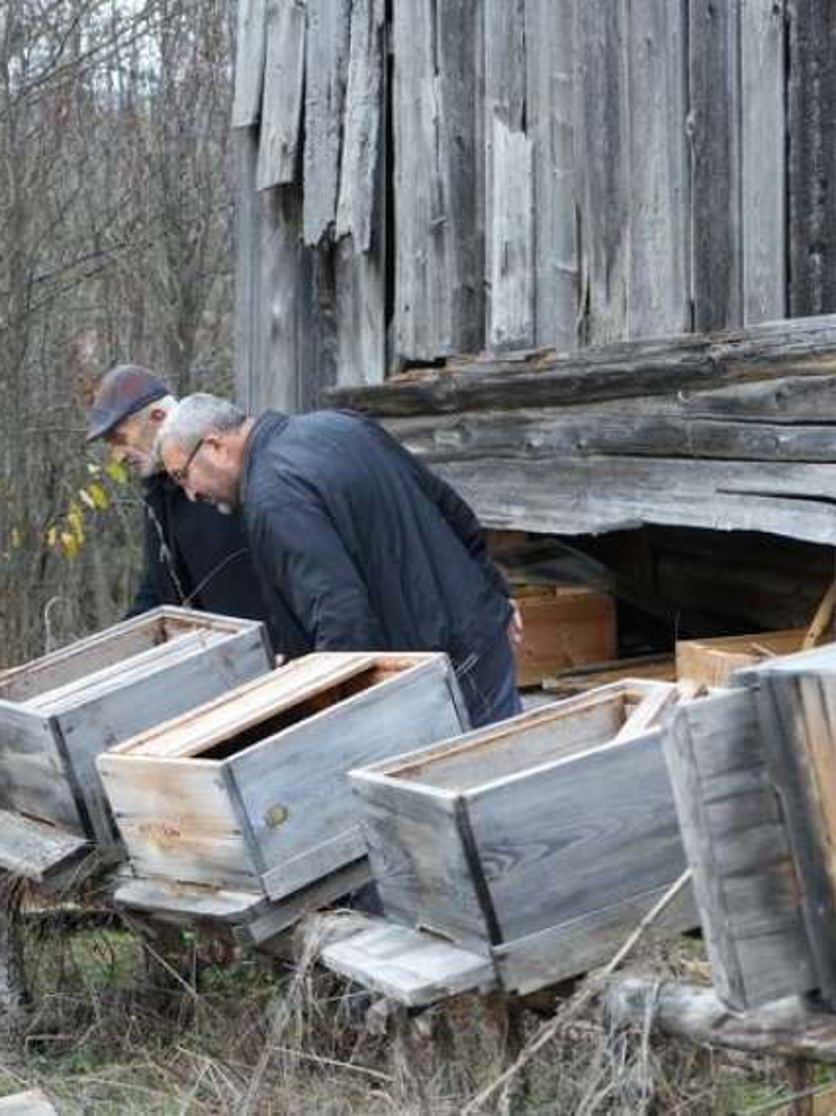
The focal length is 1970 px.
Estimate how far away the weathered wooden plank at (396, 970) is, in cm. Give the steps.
Opposite edges: (341, 939), (485, 990)
Real size ≈ 30.3 cm
Apparent size = √((485 − 341)² + (990 − 939)²) = 153 px
Depth = focal length × real size / apparent size = 1970 × 30.3 / 153 = 390.1 cm
